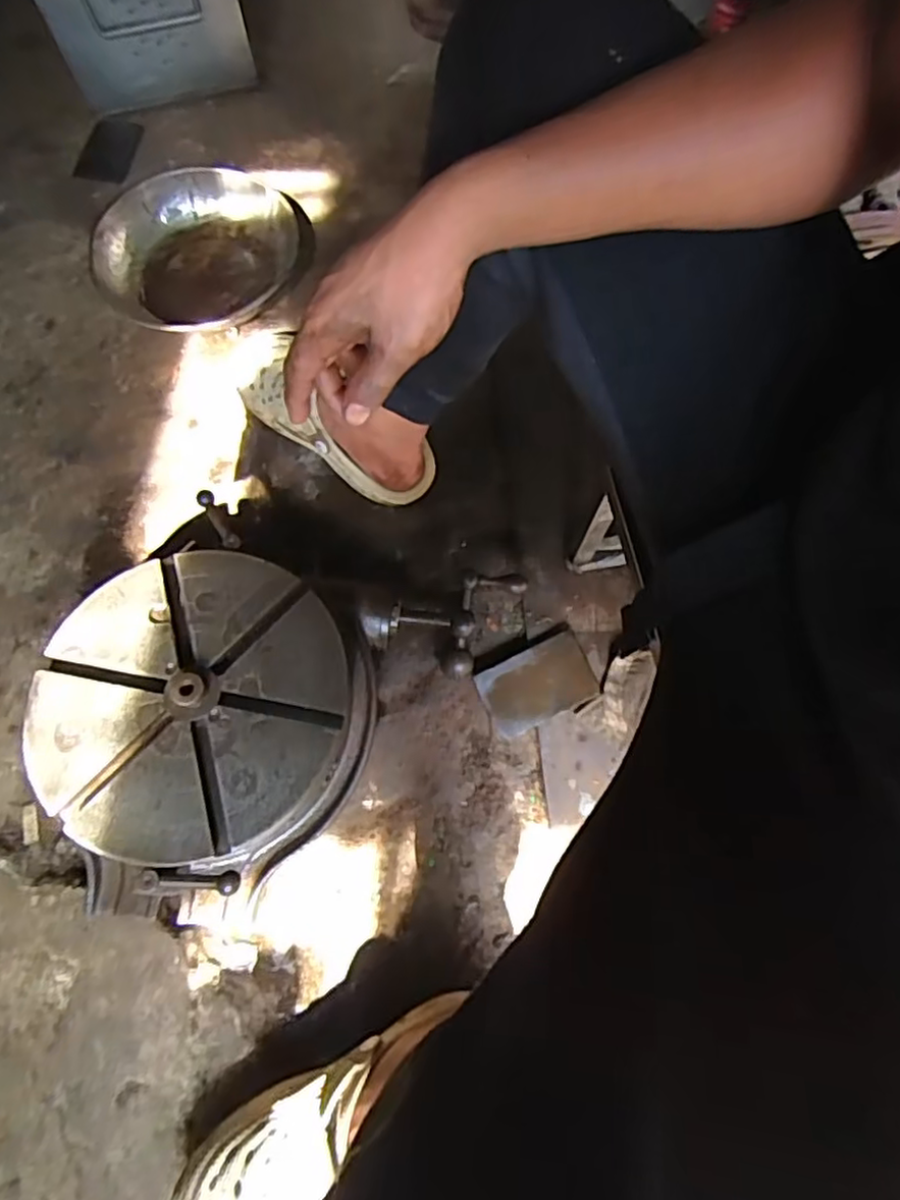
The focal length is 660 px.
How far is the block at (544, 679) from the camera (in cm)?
65.9
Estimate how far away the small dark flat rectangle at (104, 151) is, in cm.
101.3
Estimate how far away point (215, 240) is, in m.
0.83
